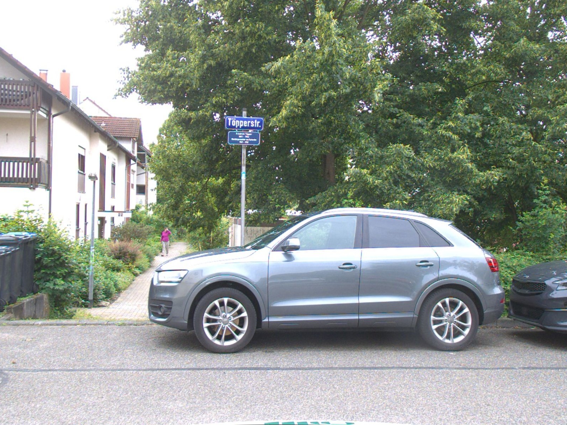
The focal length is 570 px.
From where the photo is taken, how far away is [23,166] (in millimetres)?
22787

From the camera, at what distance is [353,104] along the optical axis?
9.46 meters

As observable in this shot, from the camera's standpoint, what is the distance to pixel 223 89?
10549 millimetres

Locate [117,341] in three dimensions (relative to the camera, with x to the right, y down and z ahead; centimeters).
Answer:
(-198, 147, 682)

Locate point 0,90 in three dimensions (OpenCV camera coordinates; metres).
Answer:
(-10.90, -4.50, 21.95)

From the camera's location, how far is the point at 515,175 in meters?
10.5

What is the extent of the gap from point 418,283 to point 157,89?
7.08m

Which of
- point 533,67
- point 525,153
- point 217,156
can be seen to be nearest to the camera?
point 525,153

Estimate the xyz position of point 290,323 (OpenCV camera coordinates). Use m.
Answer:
(0.08, 1.17, 6.31)

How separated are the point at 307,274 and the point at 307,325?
21.2 inches

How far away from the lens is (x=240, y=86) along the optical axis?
997 cm

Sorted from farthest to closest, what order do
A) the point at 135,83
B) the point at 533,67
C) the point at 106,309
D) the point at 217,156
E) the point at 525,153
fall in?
the point at 106,309 → the point at 217,156 → the point at 533,67 → the point at 135,83 → the point at 525,153

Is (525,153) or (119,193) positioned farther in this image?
(119,193)

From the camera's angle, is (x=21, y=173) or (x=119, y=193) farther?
(x=119, y=193)

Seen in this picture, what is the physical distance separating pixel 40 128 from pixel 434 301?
66.9ft

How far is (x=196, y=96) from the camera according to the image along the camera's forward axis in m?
12.8

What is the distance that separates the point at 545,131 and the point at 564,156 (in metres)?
0.64

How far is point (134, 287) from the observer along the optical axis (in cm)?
2094

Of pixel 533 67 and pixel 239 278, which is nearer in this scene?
pixel 239 278

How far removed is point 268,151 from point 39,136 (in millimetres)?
13602

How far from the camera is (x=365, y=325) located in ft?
21.0

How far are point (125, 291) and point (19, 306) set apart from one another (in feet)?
37.3

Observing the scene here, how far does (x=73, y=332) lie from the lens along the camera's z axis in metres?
7.54
